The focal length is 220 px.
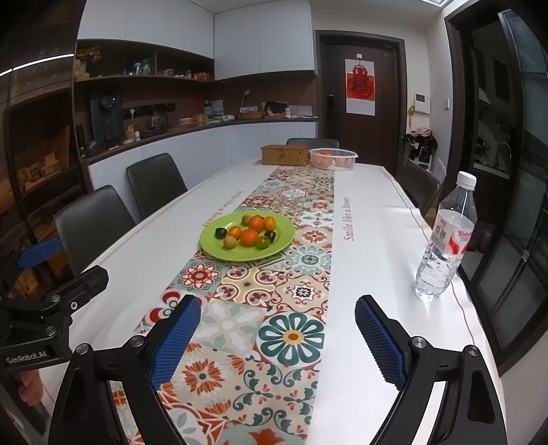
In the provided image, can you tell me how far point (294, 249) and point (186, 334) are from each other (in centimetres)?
38.1

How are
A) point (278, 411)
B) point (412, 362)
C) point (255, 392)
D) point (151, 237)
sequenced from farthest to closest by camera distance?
1. point (151, 237)
2. point (255, 392)
3. point (278, 411)
4. point (412, 362)

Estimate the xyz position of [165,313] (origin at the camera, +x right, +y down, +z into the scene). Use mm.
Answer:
(-183, 151, 308)

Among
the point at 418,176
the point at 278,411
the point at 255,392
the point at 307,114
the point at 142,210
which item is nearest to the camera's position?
the point at 278,411

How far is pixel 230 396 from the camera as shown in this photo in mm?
192

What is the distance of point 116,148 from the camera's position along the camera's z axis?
0.911m

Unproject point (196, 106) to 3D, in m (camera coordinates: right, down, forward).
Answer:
(-0.886, -1.333, 2.120)

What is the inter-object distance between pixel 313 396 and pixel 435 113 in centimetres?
245.5

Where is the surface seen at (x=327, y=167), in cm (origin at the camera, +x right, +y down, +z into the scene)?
(26.7, -27.7, 104.3)

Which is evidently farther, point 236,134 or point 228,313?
point 236,134

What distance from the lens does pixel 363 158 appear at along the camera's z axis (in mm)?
2313

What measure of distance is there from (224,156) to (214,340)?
6.687 feet

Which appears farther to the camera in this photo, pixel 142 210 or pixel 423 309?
pixel 142 210

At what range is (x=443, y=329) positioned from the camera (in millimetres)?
235

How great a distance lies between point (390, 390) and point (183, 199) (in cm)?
82.8

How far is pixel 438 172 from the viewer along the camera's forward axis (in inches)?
62.05

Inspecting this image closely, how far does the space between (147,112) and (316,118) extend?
1.583 metres

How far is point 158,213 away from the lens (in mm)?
681

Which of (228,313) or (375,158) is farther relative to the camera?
(375,158)

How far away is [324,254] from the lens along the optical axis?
17.16 inches

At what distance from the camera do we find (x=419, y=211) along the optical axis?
59.4 centimetres

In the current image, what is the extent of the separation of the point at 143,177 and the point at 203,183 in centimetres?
43.6

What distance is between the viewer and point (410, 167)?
801 mm
